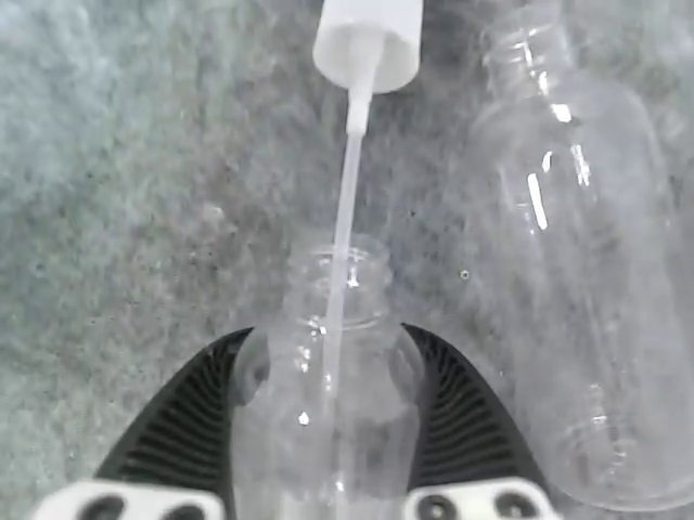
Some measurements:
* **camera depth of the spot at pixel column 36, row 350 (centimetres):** 14
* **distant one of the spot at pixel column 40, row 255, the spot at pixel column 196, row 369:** spot at pixel column 40, row 255
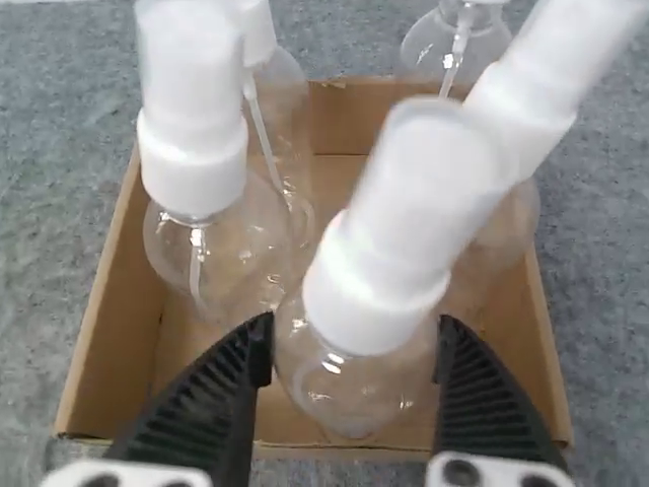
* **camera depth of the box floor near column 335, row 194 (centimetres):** 23
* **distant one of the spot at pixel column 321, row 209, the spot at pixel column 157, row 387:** spot at pixel column 321, row 209
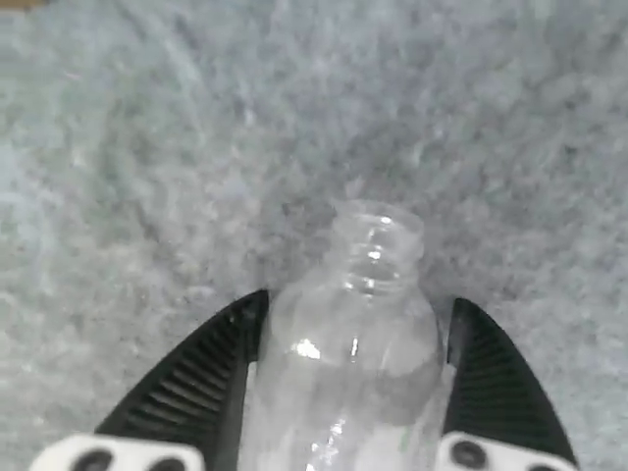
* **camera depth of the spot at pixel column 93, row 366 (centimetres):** 13
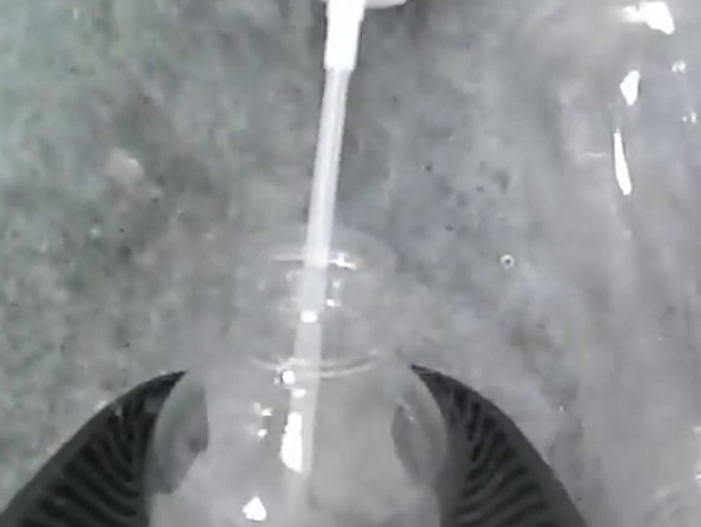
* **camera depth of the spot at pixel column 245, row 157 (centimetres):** 13
